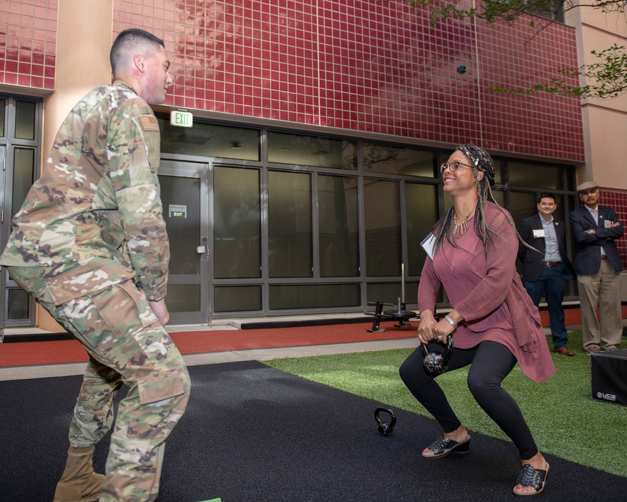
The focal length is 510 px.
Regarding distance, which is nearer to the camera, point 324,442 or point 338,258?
point 324,442

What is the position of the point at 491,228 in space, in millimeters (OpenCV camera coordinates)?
(839, -105, 2410)

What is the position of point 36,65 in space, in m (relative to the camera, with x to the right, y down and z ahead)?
(-3.74, -2.51, 6.93)

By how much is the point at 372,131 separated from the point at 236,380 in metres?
6.20

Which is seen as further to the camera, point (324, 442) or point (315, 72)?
point (315, 72)

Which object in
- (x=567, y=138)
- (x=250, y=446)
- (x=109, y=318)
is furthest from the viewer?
(x=567, y=138)

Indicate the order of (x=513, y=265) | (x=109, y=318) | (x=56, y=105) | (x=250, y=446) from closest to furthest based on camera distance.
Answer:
(x=109, y=318) < (x=513, y=265) < (x=250, y=446) < (x=56, y=105)

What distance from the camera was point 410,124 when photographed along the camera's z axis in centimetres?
984

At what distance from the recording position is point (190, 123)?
798cm

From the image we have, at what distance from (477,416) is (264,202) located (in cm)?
609

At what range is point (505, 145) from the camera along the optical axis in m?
10.9

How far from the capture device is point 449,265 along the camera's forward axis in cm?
252

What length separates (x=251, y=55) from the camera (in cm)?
848

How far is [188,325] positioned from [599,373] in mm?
5962

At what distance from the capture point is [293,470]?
2441 millimetres

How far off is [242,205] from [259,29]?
9.67 ft

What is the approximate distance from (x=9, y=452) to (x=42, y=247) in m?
1.65

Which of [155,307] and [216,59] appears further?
[216,59]

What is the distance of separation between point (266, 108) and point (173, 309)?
361 cm

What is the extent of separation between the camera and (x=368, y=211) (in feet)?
32.3

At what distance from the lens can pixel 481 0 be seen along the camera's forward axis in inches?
384

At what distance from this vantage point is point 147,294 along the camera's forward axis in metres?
1.63

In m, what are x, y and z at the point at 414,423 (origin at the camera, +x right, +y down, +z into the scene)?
(0.64, 1.08, 3.22)
